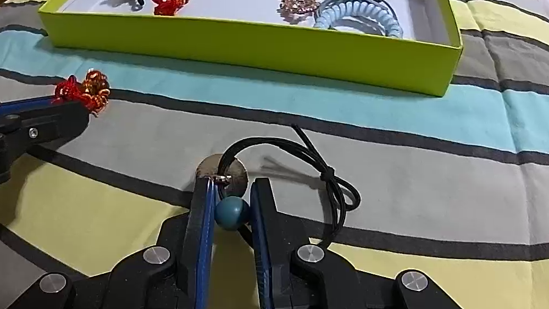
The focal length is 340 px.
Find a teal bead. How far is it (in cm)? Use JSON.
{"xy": [232, 212], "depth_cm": 11.2}
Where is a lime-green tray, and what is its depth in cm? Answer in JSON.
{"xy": [419, 66], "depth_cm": 15.0}
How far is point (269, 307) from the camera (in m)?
0.07
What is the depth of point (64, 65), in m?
0.22
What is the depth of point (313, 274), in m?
0.07
